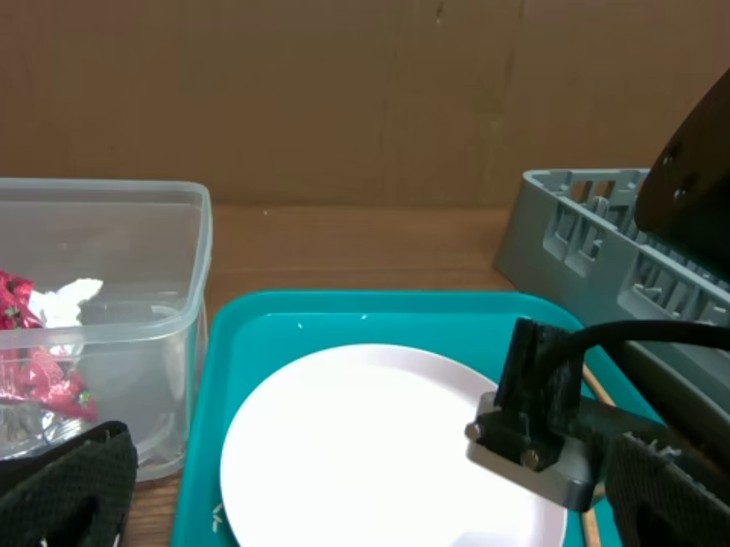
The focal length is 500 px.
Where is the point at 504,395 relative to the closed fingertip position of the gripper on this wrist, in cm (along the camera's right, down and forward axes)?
(4.4, 0.5, 6.2)

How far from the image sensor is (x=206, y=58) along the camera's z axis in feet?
1.684

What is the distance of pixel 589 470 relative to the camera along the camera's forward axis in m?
0.139

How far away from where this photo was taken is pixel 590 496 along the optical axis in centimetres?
13.9

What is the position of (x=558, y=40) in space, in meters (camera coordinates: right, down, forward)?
(0.227, -0.273, 0.570)

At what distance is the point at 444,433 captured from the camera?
30.8cm

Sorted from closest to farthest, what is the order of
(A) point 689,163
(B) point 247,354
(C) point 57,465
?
(C) point 57,465
(A) point 689,163
(B) point 247,354

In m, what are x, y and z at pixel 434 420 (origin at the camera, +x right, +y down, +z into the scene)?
(0.045, 0.095, 0.317)

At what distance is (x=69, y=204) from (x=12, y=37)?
252mm

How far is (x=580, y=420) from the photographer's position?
0.147m

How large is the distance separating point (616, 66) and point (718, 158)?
60.6 cm

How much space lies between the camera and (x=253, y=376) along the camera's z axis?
34.2 cm

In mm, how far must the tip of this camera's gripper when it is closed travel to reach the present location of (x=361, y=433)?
218

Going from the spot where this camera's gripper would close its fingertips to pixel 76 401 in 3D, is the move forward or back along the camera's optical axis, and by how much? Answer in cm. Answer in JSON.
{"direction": "forward", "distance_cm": 14.4}

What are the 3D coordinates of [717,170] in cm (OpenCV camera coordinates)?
(6.7, -2.0, 9.2)

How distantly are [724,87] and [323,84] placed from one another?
0.479m

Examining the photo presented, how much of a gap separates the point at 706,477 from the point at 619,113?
672 mm

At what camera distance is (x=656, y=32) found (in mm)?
587

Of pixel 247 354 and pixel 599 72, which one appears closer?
pixel 247 354

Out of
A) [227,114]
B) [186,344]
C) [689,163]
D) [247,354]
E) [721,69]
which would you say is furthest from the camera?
[721,69]

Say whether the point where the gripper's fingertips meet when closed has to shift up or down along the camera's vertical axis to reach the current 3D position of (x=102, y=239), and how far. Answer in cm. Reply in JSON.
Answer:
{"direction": "up", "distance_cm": 5.9}

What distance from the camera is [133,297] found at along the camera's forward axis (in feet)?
1.297

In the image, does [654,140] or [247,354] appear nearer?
[247,354]

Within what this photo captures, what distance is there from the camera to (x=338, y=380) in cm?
33.1

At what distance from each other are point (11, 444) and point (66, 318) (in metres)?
0.081

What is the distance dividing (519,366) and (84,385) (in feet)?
0.644

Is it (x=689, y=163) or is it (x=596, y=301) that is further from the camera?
(x=596, y=301)
